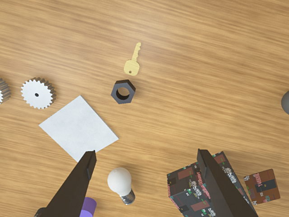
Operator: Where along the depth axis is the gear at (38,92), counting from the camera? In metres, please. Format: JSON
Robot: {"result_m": 0.287}
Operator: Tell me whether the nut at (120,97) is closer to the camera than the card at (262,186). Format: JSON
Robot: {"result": true}
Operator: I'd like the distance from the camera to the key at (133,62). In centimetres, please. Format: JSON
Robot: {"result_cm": 27.1}
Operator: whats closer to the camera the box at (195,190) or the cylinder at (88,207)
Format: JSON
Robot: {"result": "box"}
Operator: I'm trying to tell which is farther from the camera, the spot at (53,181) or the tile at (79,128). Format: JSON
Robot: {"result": "spot at (53,181)"}
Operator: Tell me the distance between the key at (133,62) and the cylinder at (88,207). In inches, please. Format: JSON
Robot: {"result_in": 12.1}
